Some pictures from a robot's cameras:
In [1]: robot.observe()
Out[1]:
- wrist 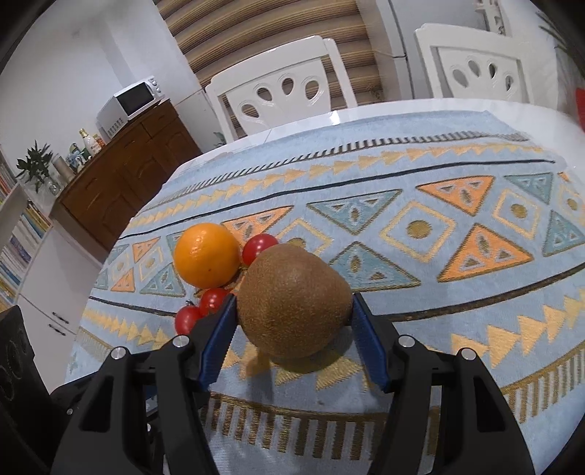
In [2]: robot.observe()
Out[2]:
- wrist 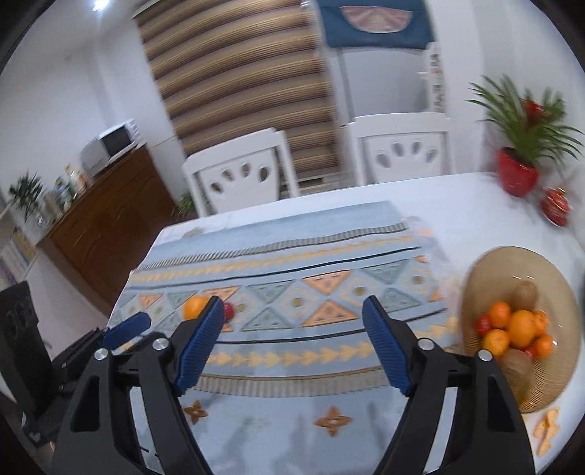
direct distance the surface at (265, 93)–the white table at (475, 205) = 157.0 cm
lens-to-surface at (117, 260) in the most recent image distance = 112.5 cm
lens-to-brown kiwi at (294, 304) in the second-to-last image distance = 9.2 cm
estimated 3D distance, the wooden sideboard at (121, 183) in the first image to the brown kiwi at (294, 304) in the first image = 136.3 cm
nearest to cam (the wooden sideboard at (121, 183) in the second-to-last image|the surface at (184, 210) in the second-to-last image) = The surface at (184, 210) in the second-to-last image
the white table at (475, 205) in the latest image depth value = 42.4 cm
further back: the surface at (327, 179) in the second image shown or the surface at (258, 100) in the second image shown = The surface at (327, 179) in the second image shown
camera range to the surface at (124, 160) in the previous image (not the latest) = 98.6 cm
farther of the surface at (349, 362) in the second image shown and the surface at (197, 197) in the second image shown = The surface at (197, 197) in the second image shown
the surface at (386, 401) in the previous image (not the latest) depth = 9.3 cm
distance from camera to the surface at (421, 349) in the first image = 6.8 cm
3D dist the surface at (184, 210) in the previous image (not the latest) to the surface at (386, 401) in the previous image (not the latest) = 31.6 cm
